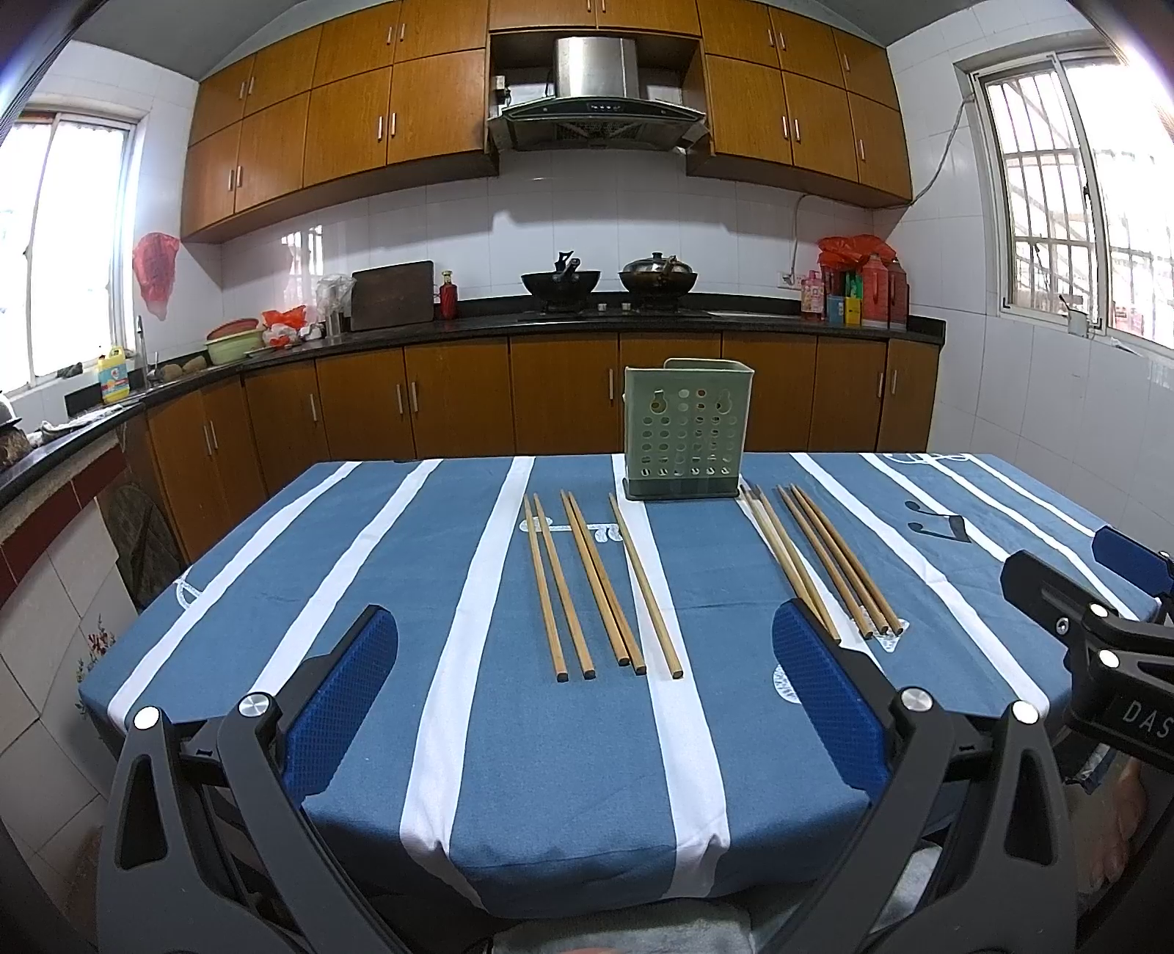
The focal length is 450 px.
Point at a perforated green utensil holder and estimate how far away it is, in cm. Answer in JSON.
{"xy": [682, 434], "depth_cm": 47.2}
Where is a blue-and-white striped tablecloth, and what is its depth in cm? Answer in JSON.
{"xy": [352, 588], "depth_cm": 34.0}
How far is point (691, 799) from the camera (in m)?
0.18
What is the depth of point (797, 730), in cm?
20.7
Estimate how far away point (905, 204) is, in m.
1.59
